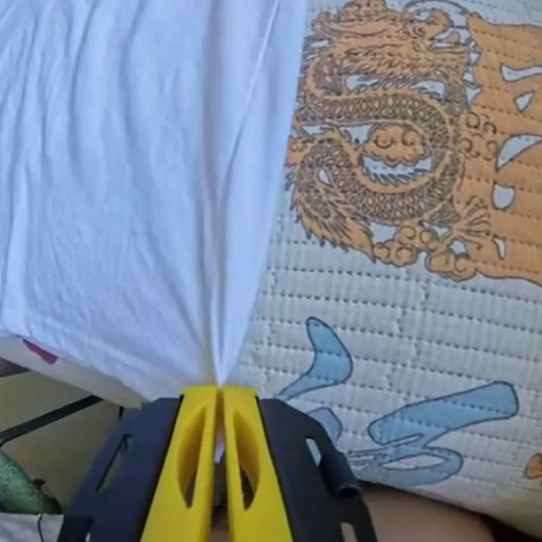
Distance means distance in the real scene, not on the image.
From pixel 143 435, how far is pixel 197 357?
3.39 inches

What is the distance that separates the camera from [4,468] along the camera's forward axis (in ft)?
0.779

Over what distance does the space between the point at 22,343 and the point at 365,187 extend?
0.266 meters

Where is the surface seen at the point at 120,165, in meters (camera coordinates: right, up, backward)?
(-0.084, 0.067, -0.192)

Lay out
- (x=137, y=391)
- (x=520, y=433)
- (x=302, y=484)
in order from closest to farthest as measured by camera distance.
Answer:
(x=302, y=484) → (x=520, y=433) → (x=137, y=391)

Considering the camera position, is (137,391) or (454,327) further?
(137,391)

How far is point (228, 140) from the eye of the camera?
16.8cm

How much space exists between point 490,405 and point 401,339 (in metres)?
0.050

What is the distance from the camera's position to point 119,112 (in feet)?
0.645

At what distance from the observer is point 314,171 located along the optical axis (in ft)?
0.526

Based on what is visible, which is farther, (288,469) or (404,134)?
(404,134)

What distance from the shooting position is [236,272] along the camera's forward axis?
0.162 meters

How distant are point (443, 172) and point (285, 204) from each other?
0.072 meters

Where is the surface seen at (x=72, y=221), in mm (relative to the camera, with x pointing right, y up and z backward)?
(-124, 40, -202)

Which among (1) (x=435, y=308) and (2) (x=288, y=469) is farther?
(1) (x=435, y=308)

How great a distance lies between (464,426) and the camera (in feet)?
0.426

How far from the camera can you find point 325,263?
15.5 cm

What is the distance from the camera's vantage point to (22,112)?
0.231 metres

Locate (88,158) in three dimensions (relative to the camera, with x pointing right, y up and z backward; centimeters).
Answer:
(-11.0, 7.9, -20.1)

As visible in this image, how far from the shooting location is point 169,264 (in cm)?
17.6

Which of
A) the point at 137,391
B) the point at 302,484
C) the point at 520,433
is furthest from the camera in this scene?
the point at 137,391

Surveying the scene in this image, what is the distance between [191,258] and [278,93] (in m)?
0.093
